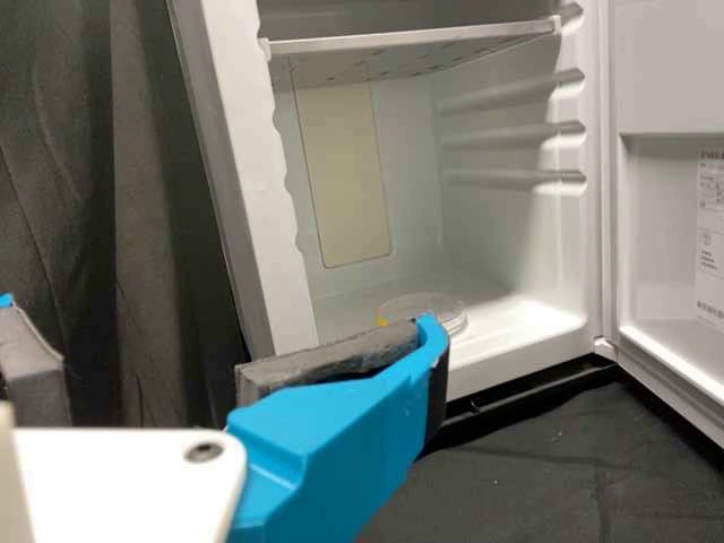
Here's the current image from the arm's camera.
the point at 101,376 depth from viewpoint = 78.5 cm
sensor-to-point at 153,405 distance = 77.5 cm
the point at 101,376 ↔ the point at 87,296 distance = 12.4 cm
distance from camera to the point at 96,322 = 77.7 cm
